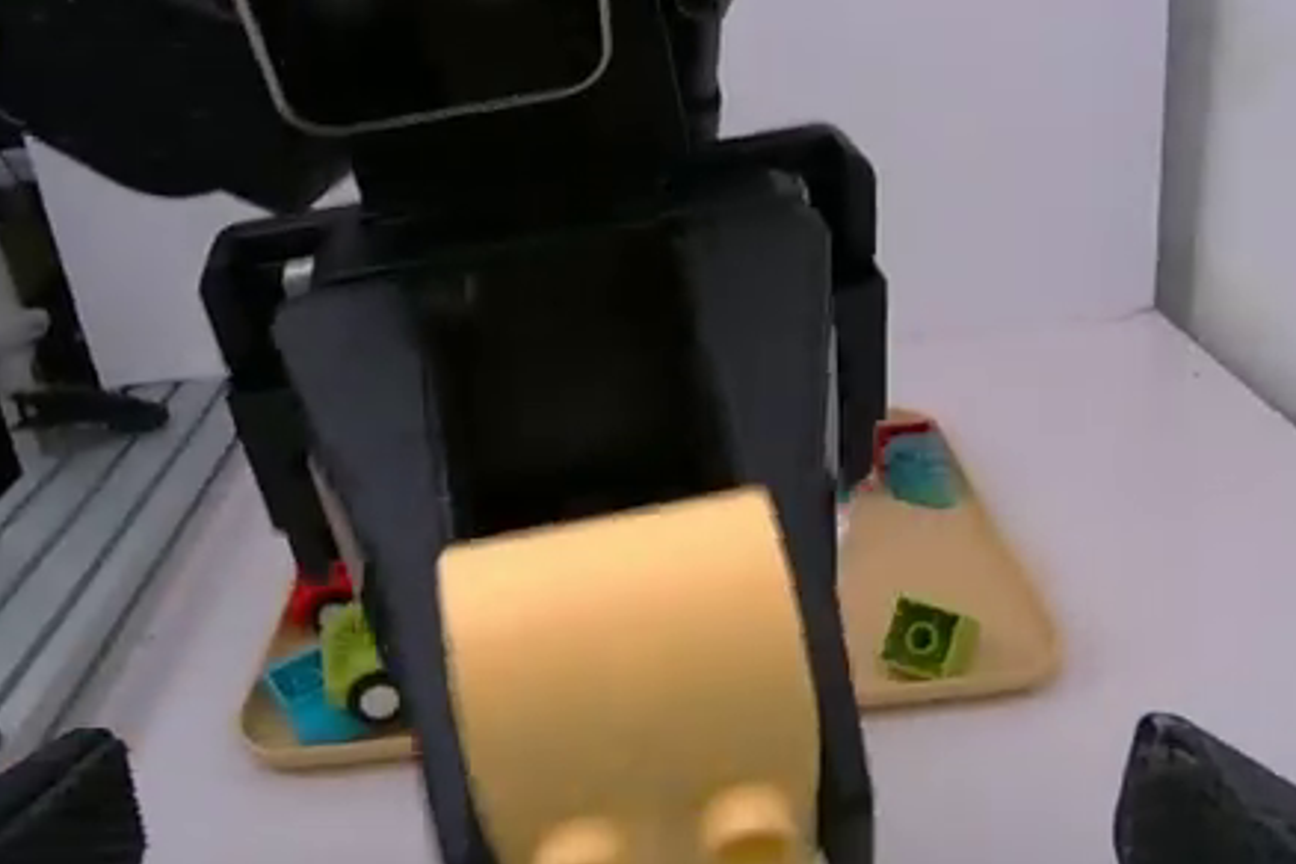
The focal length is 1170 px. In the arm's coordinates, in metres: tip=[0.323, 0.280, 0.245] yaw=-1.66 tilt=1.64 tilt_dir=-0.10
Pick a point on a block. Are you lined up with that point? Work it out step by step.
Block: at (634, 676)
Spot straight below the gripper: below the image
Gap right in the image ≈ 0.002 m
Gap up in the image ≈ 0.011 m
Image right, in the arm's axes = (cos(yaw), sin(yaw)) = (cos(-1.66), sin(-1.66)) = (-0.089, -0.996)
Image up, in the arm's axes = (-sin(yaw), cos(yaw)) = (0.996, -0.089)
Move = gap right * image right + gap up * image up = 0.002 * (-0.089, -0.996) + 0.011 * (0.996, -0.089) = (0.011, -0.003) m
New position = tip + move = (0.323, 0.280) + (0.011, -0.003) = (0.334, 0.277) m
Distance to move = sqrt(0.011^2 + (-0.003)^2) = 0.011 m
Lined up (within 0.02 m)? 0.011 < 0.02, so yes
